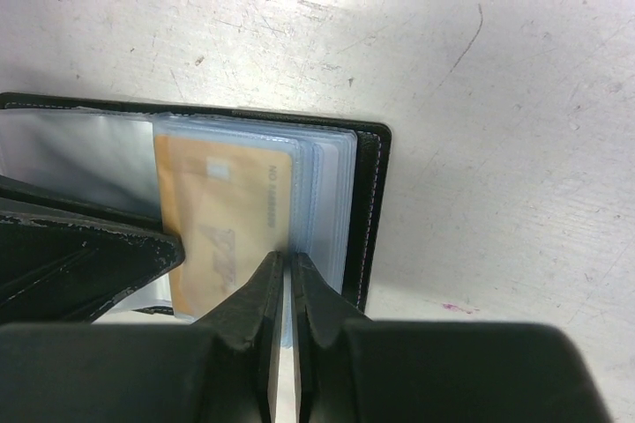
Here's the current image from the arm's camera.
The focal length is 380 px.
### Horizontal alignment with the gold credit card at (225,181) requires moving which way, left or right?
Left

### How far forward is the gold credit card, measured from the fingertips along where the gripper points? I need it in m.
Approx. 0.019 meters

